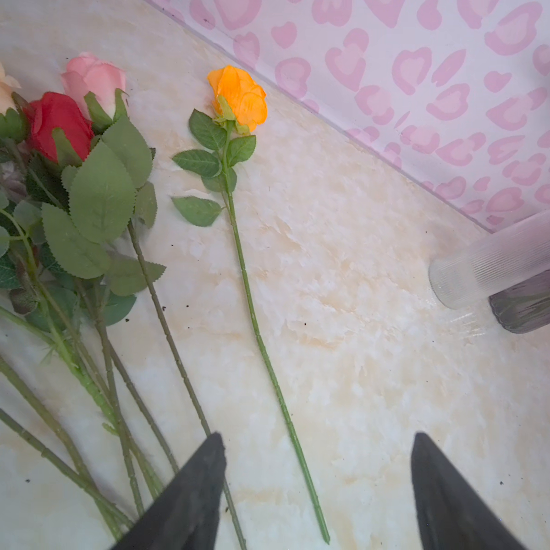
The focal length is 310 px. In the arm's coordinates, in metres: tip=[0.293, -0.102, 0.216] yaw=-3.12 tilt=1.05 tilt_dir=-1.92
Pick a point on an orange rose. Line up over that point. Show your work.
Orange rose: at (240, 98)
Spot straight below the gripper: (177, 449)
Gap right in the picture ≈ -0.003 m
Gap up in the picture ≈ 0.346 m
Picture right, in the arm's axes = (cos(yaw), sin(yaw)) = (cos(-3.12), sin(-3.12)) = (-1.000, -0.022)
Picture up, in the arm's axes = (-sin(yaw), cos(yaw)) = (0.022, -1.000)
Move = gap right × picture right + gap up × picture up = -0.003 × (-1.000, -0.022) + 0.346 × (0.022, -1.000) = (0.011, -0.346) m
Goal = tip + move = (0.293, -0.102) + (0.011, -0.346) = (0.304, -0.448) m
Length of the move = √(0.011² + (-0.346)²) = 0.346 m
Lined up before the move (within 0.02 m)? 0.346 ≥ 0.02, so no
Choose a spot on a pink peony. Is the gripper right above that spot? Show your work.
Pink peony: at (90, 75)
Spot straight below the gripper: (177, 449)
Gap right in the picture ≈ -0.132 m
Gap up in the picture ≈ 0.275 m
Picture right, in the arm's axes = (cos(yaw), sin(yaw)) = (cos(-3.12), sin(-3.12)) = (-1.000, -0.022)
Picture up, in the arm's axes = (-sin(yaw), cos(yaw)) = (0.022, -1.000)
Move = gap right × picture right + gap up × picture up = -0.132 × (-1.000, -0.022) + 0.275 × (0.022, -1.000) = (0.138, -0.272) m
Goal = tip + move = (0.293, -0.102) + (0.138, -0.272) = (0.431, -0.374) m
Length of the move = √(0.138² + (-0.272)²) = 0.305 m
Lined up (within 0.02 m)? 0.305 ≥ 0.02, so no
